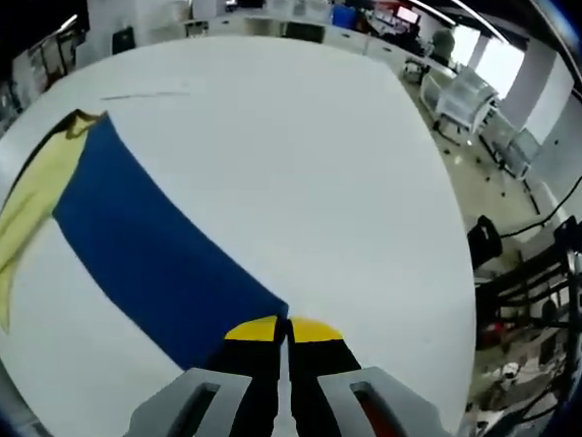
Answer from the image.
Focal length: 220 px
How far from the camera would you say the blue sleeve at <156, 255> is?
Roughly 15.4 cm from the viewpoint.
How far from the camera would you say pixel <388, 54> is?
Roughly 145.2 cm from the viewpoint.
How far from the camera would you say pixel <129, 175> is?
Roughly 19.7 cm from the viewpoint.
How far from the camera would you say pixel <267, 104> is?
Roughly 30.1 cm from the viewpoint.
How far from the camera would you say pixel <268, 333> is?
Roughly 8.5 cm from the viewpoint.
